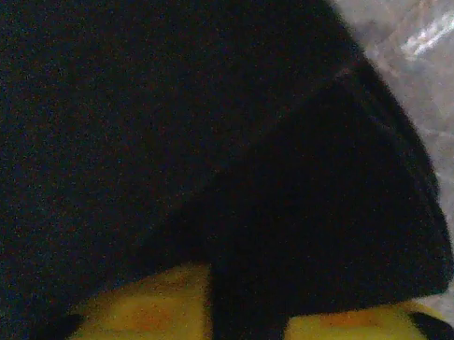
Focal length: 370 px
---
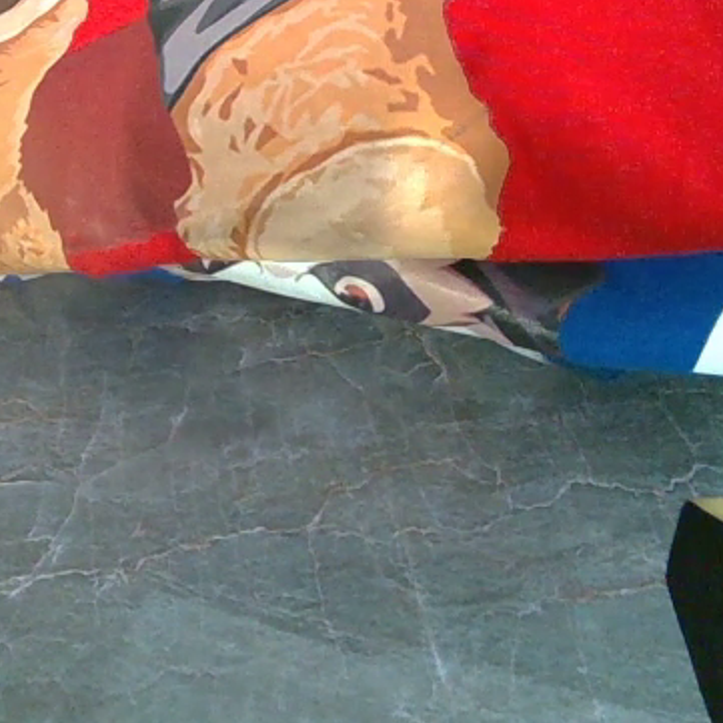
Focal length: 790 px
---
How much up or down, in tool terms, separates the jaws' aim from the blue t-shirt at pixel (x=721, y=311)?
0.2 centimetres up

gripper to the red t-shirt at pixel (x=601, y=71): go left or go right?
right

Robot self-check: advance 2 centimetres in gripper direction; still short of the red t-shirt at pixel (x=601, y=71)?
yes

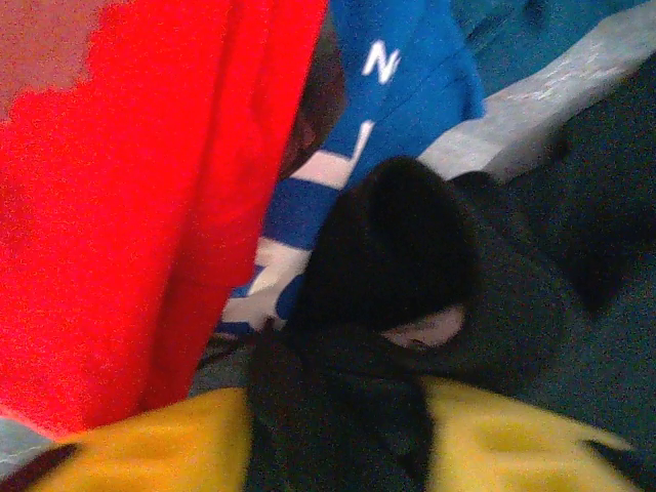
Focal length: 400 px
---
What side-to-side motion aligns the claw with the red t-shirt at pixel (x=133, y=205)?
3.0 centimetres left

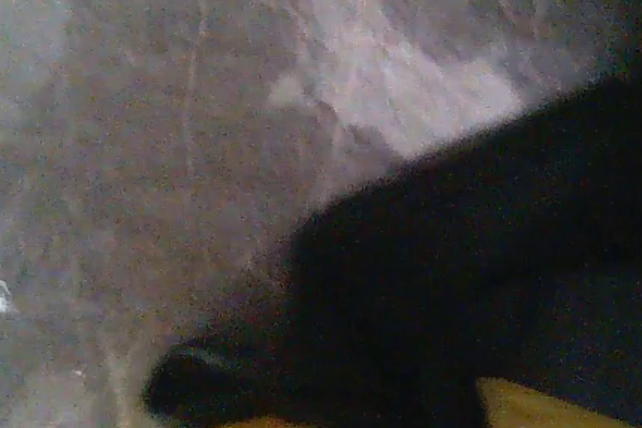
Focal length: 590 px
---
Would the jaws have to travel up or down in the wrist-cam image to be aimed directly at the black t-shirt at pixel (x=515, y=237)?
up

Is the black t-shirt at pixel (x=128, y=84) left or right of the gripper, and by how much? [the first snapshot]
2.2 centimetres left

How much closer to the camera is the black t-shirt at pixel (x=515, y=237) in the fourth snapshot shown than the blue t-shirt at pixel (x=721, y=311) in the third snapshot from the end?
5.2 centimetres

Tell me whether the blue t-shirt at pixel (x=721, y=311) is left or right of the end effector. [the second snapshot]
right

